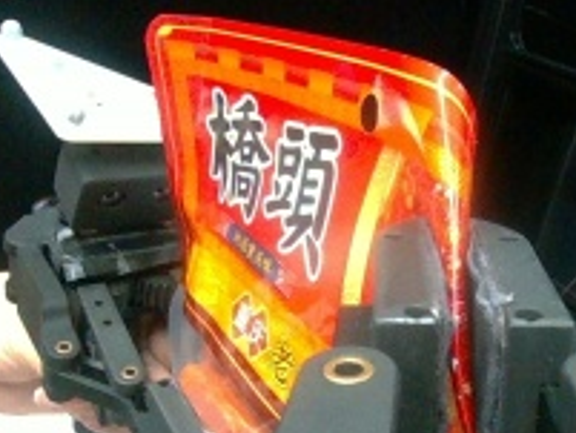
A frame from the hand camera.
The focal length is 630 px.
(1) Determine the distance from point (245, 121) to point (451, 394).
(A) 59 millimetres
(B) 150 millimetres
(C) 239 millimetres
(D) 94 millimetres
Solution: D
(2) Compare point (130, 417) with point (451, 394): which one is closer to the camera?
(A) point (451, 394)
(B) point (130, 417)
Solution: A
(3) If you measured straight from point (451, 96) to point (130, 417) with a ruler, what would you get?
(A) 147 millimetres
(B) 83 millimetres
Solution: A
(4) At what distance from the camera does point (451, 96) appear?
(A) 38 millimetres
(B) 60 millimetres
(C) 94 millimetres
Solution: C
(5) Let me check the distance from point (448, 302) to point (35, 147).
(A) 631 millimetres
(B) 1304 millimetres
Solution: B
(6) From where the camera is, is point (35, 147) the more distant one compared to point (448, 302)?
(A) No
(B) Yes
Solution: B
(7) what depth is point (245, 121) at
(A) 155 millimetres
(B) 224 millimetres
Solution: A
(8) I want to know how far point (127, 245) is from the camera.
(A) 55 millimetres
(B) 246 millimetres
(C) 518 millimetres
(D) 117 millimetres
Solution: B
